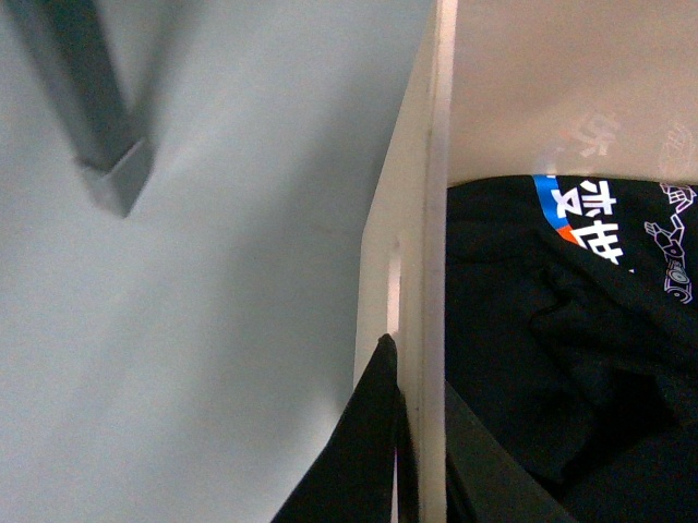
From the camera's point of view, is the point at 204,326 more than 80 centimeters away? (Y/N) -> N
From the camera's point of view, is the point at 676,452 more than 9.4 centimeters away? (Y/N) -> Y
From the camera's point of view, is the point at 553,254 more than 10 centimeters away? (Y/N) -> Y
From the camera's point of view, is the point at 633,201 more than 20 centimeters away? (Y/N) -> Y
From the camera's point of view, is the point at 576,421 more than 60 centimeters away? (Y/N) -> N
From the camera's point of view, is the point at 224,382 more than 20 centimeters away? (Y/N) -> Y
